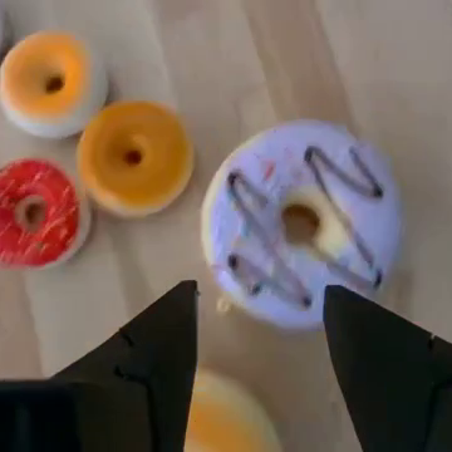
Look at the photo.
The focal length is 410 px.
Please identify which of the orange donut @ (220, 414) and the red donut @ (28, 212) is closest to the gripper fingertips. The orange donut
